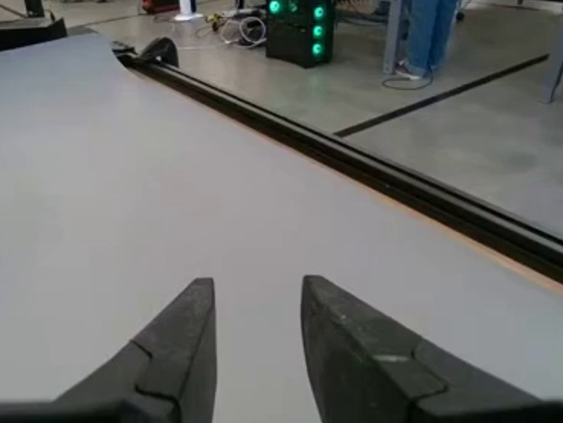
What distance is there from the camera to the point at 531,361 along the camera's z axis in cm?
27.2

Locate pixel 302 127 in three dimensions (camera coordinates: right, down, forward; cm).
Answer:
(1.8, -8.1, 49.1)

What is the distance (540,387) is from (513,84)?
129.41 inches

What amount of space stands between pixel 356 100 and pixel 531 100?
0.951 metres

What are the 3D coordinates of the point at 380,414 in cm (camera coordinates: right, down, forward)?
(1.3, 2.8, 6.9)

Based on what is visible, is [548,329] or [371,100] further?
[371,100]

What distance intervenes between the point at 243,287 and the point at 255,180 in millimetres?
139

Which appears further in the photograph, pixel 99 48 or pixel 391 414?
pixel 99 48

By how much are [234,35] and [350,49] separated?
0.921m

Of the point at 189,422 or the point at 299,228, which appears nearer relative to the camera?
the point at 189,422

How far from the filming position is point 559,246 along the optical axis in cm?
33.5

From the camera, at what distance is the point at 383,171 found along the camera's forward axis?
41.7 cm

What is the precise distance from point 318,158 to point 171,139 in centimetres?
15.3

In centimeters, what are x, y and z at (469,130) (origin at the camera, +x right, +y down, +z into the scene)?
(91.1, -39.9, 262.8)

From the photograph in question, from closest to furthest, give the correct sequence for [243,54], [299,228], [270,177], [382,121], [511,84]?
[299,228]
[270,177]
[382,121]
[511,84]
[243,54]

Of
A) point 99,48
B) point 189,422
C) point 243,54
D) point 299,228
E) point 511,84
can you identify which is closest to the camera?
point 189,422

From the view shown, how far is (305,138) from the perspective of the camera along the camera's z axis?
18.72 inches

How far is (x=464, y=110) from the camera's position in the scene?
284.1 centimetres

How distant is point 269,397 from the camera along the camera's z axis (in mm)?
245

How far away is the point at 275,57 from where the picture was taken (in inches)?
141.65

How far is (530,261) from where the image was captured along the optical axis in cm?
33.8

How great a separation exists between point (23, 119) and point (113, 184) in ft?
0.702

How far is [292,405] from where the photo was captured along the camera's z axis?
0.241 m
